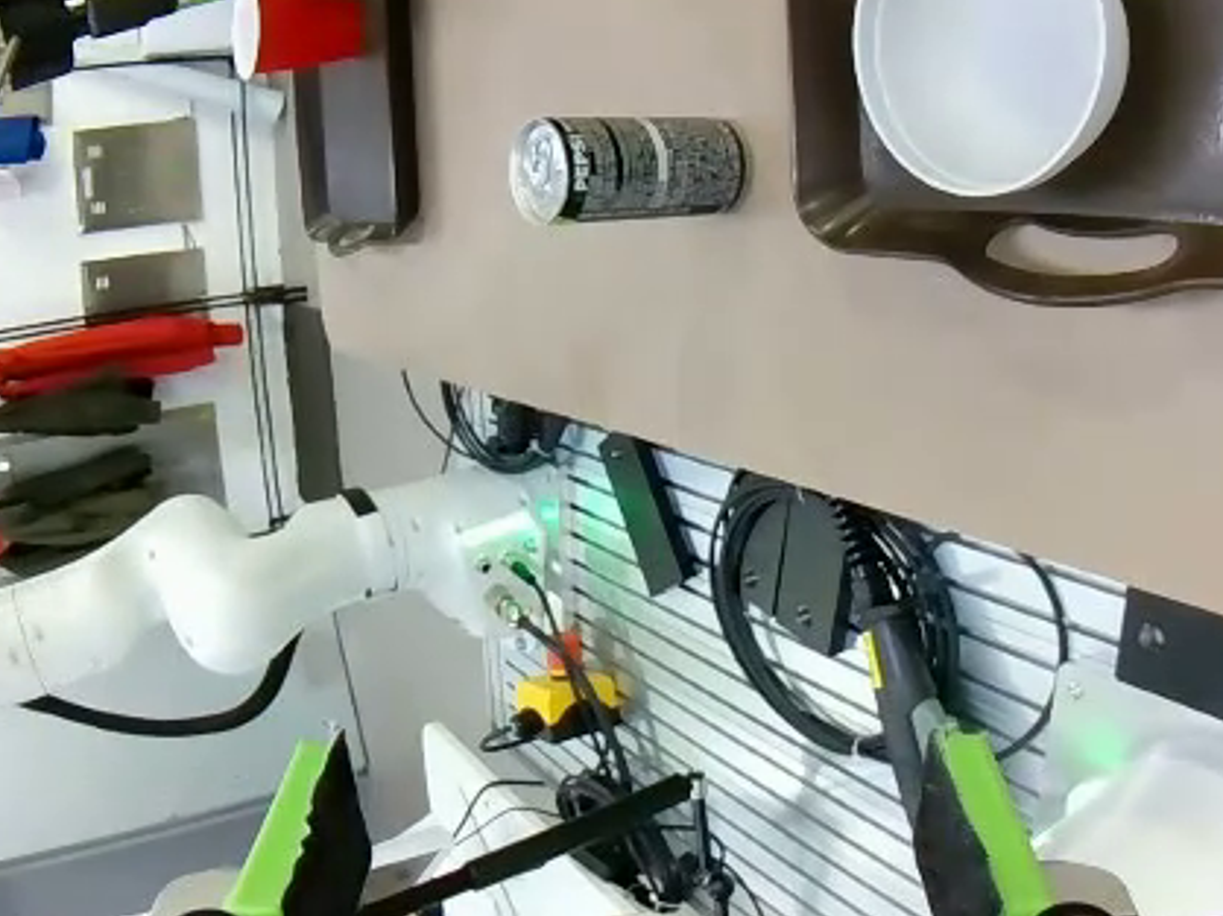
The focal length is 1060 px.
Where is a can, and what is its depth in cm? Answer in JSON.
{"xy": [574, 168], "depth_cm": 47.4}
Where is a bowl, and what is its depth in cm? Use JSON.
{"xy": [993, 45], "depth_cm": 38.5}
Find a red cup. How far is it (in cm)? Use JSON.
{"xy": [291, 24], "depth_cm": 84.8}
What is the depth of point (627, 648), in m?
1.022
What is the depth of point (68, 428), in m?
3.534
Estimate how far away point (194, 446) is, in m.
4.079
